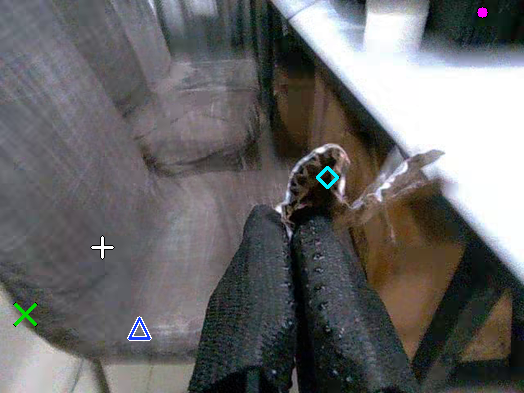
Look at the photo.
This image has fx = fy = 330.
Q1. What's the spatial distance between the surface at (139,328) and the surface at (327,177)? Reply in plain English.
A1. The vector from the surface at (139,328) to the surface at (327,177) has a length of 17 in.

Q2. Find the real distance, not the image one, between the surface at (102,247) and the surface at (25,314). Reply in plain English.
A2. The distance separating the surface at (102,247) and the surface at (25,314) is roughly 5 in.

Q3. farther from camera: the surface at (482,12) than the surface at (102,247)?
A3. No

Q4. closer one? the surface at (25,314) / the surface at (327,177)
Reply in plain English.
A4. Out of the surface at (25,314) and the surface at (327,177), closest to the camera is the surface at (327,177).

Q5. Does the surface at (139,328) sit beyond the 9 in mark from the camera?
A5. Yes

